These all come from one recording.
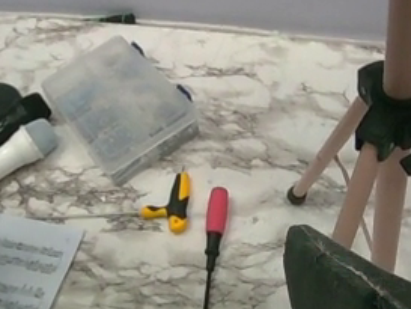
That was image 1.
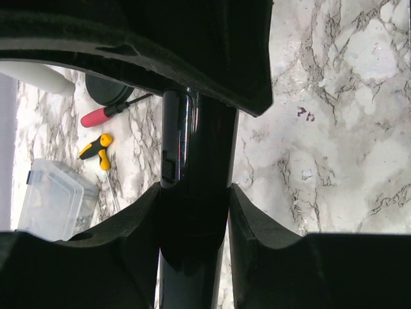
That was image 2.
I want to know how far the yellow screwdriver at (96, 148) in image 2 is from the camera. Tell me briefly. 402 mm.
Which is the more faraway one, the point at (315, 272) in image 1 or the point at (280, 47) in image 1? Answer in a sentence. I think the point at (280, 47) in image 1.
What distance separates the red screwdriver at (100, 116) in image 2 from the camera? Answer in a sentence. The depth is 395 mm.
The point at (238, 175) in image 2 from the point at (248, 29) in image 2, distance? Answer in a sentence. That's roughly 215 mm.
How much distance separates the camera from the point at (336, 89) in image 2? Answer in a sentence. It's roughly 250 mm from the lens.
